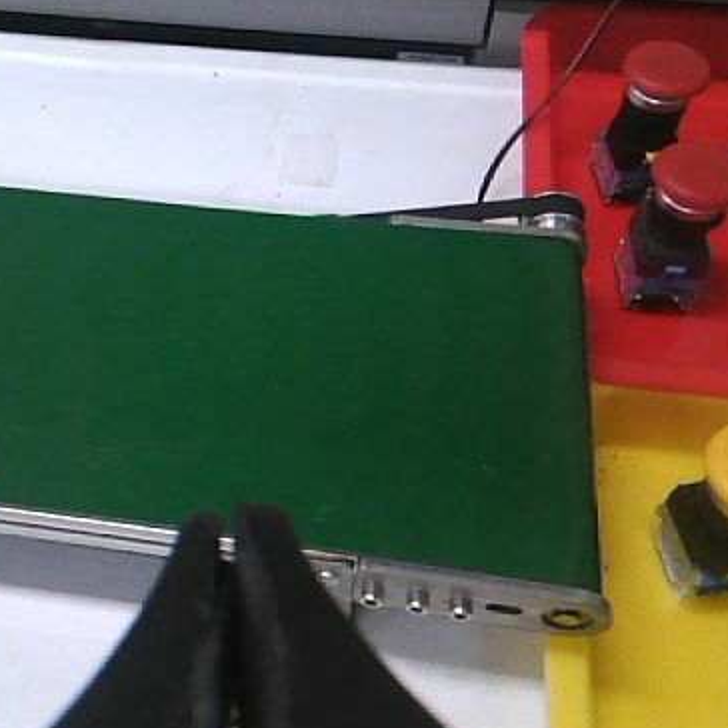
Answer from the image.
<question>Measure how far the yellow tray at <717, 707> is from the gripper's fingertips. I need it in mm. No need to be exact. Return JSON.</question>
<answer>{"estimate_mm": 310}</answer>
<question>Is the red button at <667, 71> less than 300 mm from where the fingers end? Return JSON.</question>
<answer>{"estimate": false}</answer>
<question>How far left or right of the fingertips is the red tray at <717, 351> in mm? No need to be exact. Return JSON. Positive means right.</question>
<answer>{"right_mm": 214}</answer>
